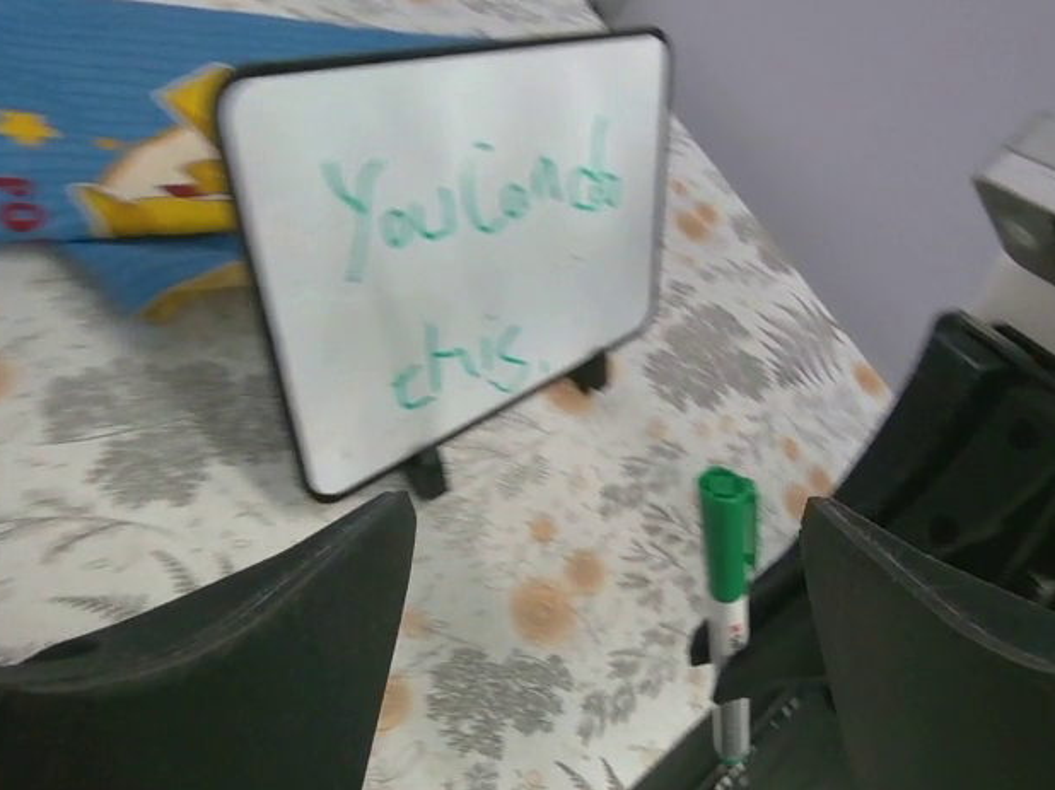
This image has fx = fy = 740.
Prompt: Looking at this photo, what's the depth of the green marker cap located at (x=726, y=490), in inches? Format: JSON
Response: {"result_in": 6.8}

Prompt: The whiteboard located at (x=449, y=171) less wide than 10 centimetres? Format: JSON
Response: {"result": false}

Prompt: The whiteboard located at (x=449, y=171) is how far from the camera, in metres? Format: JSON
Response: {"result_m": 0.367}

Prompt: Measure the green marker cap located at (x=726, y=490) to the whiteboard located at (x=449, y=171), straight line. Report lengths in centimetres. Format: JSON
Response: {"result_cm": 26.4}

